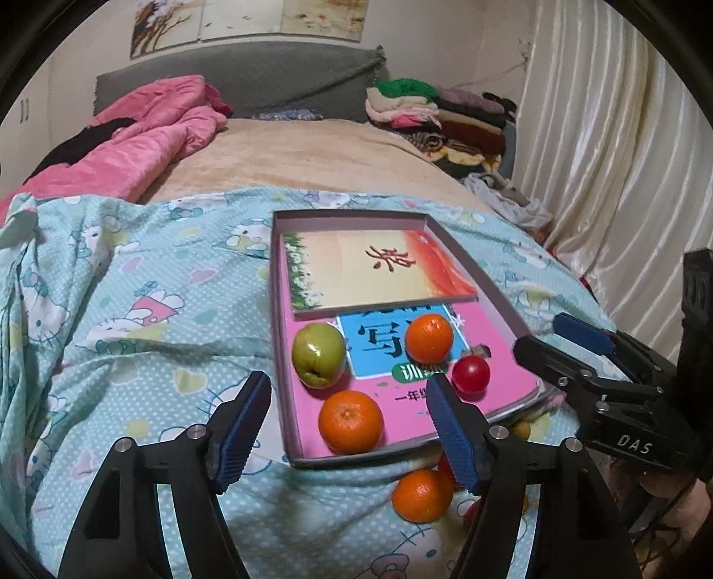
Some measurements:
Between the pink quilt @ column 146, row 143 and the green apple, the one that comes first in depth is the green apple.
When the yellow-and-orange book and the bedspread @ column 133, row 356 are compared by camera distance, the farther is the yellow-and-orange book.
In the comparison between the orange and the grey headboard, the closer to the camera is the orange.
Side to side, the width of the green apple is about 37 mm.
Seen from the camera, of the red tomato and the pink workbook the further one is the pink workbook.
